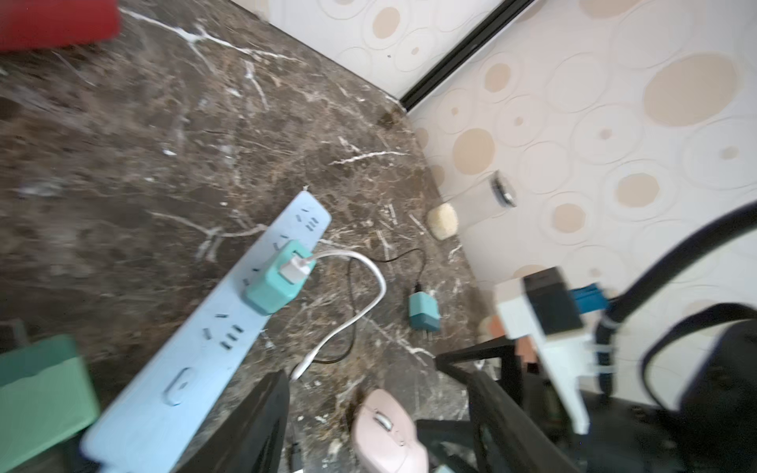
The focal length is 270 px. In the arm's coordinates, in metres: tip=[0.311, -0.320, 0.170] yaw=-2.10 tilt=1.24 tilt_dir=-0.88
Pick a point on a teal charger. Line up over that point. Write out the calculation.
Teal charger: pixel (269, 293)
Where the gripper would land: (216, 412)
Offset right in the image ≈ -0.007 m, ignoring height (the point only appears right of the landing spot because of the viewpoint)
Offset up in the image ≈ 0.062 m
Image right, in the arm's axes = (cos(yaw), sin(yaw)) = (cos(-2.10), sin(-2.10)) = (-0.505, -0.863)
Image up, in the arm's axes = (-sin(yaw), cos(yaw)) = (0.863, -0.505)
Move = offset right × image right + offset up × image up = -0.007 × (-0.505, -0.863) + 0.062 × (0.863, -0.505) = (0.057, -0.025) m
Target = tip + move = (0.311, -0.320) + (0.057, -0.025) = (0.368, -0.345) m
Length of the move = √(0.057² + (-0.025)²) = 0.062 m
Lined up already (within 0.02 m)? 0.062 ≥ 0.02, so no
